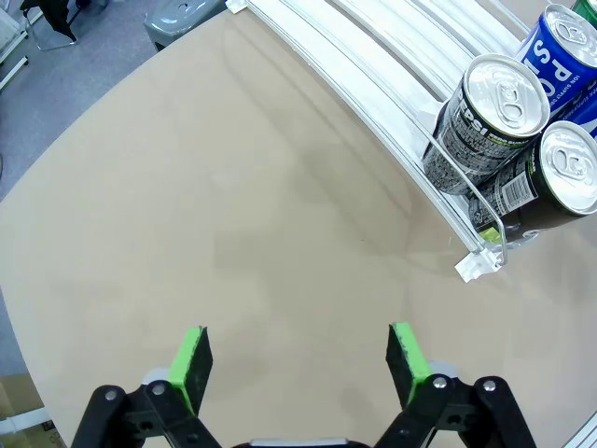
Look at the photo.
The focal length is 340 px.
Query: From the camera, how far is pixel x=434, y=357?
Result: approx. 239 mm
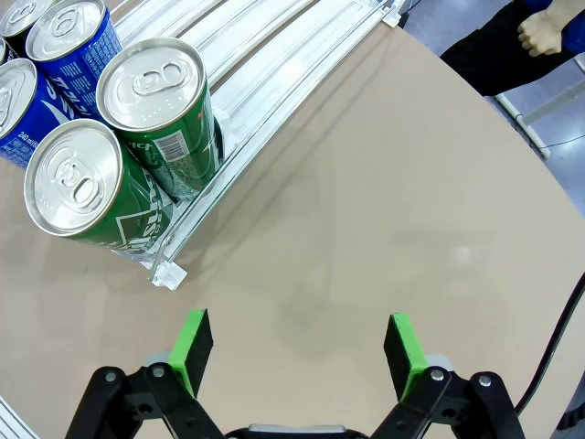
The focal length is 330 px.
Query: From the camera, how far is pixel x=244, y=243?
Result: approx. 263 mm
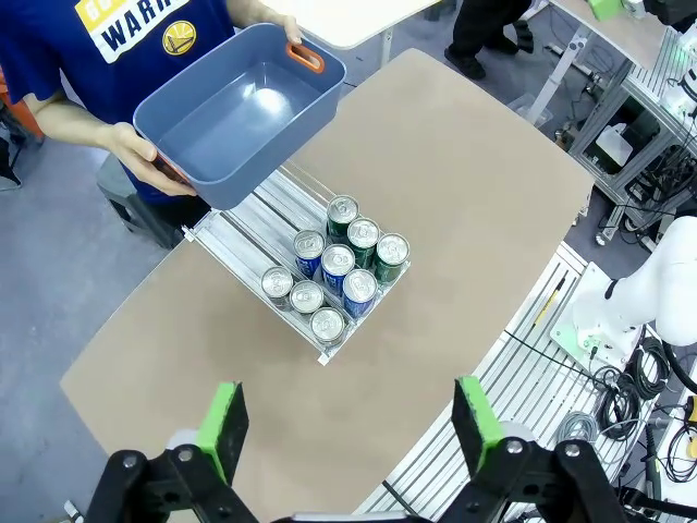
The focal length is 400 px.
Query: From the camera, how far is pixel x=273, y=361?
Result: approx. 683 mm
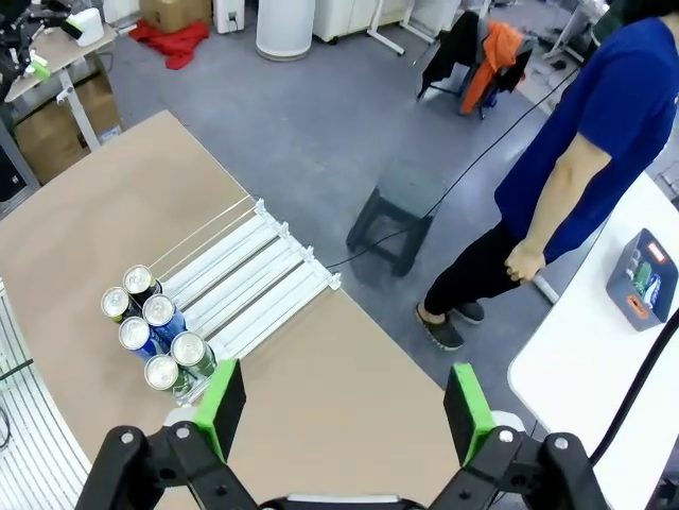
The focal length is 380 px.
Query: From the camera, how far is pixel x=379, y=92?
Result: approx. 2351 mm
